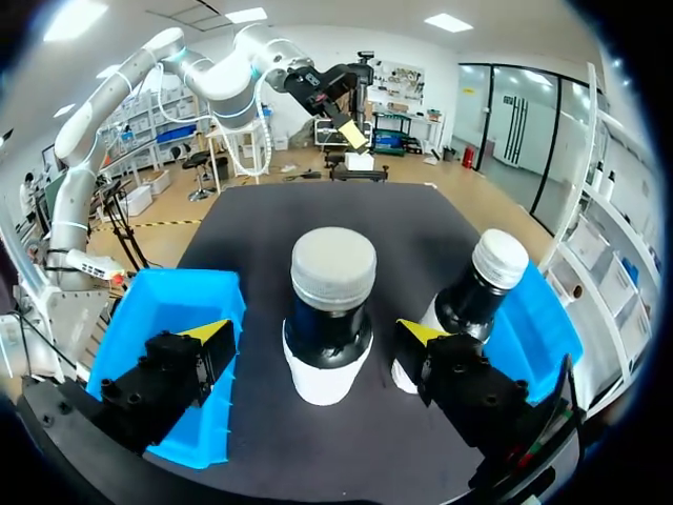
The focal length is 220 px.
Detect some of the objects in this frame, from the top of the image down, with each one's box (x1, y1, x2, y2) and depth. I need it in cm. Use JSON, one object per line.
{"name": "white box", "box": [178, 101, 195, 118], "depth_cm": 279.5}
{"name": "white box", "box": [273, 137, 288, 150], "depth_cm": 353.3}
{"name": "red fire extinguisher", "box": [462, 145, 475, 168], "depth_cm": 322.2}
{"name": "black stool", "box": [182, 152, 217, 202], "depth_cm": 200.5}
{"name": "white box", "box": [345, 153, 373, 170], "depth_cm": 231.1}
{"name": "white box", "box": [143, 170, 171, 196], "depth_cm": 232.6}
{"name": "white box", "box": [121, 185, 152, 217], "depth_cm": 187.1}

